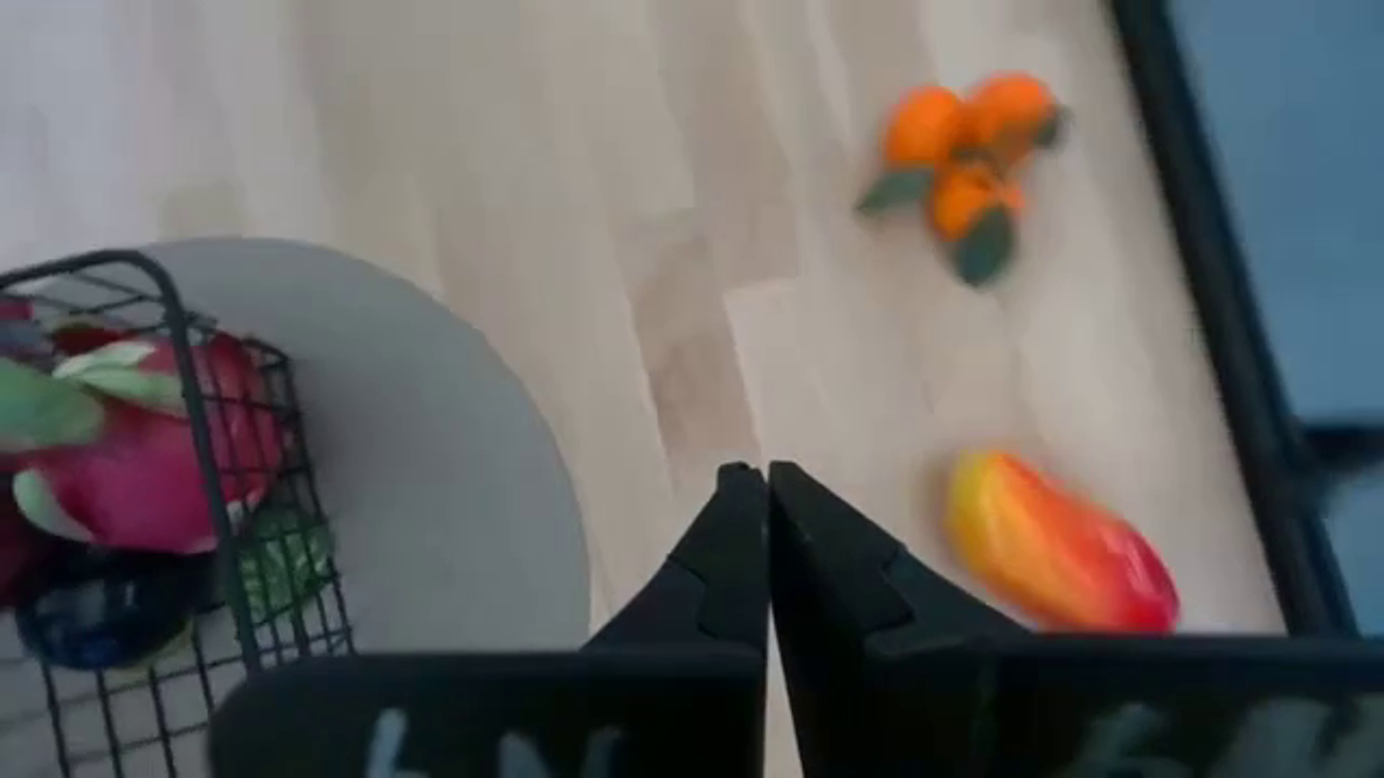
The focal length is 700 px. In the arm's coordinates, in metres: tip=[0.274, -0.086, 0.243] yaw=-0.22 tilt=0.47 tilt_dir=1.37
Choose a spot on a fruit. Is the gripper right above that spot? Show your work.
Fruit: pixel (1060, 554)
Where the gripper would land: (713, 474)
Offset right in the image: about 0.156 m
Offset up in the image: about -0.036 m
Image right, in the arm's axes = (cos(yaw), sin(yaw)) = (cos(-0.22), sin(-0.22)) = (0.976, -0.218)
Image up, in the arm's axes = (-sin(yaw), cos(yaw)) = (0.218, 0.976)
Move = offset right * image right + offset up * image up = 0.156 * (0.976, -0.218) + (-0.036) * (0.218, 0.976) = (0.144, -0.069) m
Target = tip + move = (0.274, -0.086) + (0.144, -0.069) = (0.418, -0.155) m
Length of the move = sqrt(0.144^2 + (-0.069)^2) = 0.160 m
Lined up (within 0.02 m)? 0.160 >= 0.02, so no
